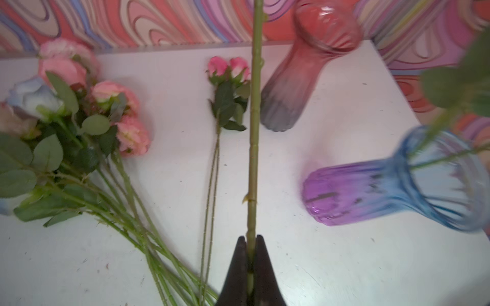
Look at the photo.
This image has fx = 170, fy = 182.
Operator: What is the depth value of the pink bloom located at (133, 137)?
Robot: 29.6 centimetres
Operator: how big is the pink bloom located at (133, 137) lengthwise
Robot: 6.7 centimetres
